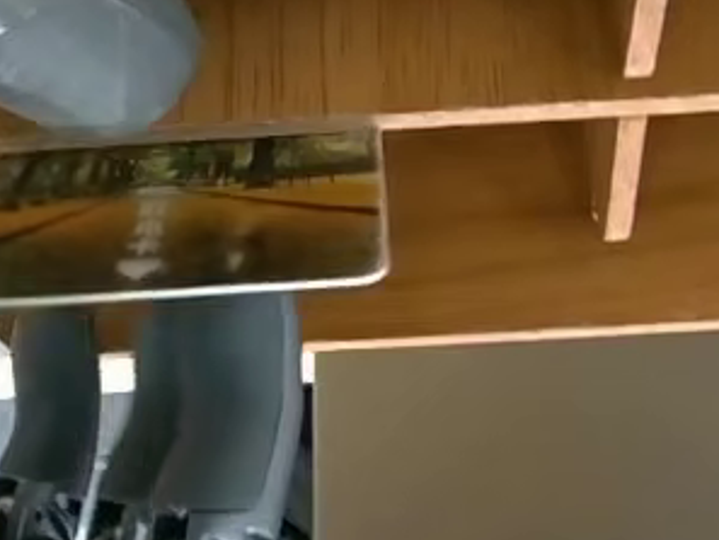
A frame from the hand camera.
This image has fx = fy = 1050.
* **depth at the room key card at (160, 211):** 13.0 centimeters
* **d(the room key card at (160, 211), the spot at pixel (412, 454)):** 17.0 centimeters
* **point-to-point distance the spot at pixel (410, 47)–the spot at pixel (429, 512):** 15.9 centimeters
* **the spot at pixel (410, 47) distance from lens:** 14.7 centimeters
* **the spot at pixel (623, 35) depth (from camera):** 14.1 centimeters
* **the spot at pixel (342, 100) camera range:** 14.3 centimeters
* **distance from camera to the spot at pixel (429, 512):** 27.6 centimeters
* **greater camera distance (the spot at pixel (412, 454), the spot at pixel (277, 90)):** The spot at pixel (412, 454)
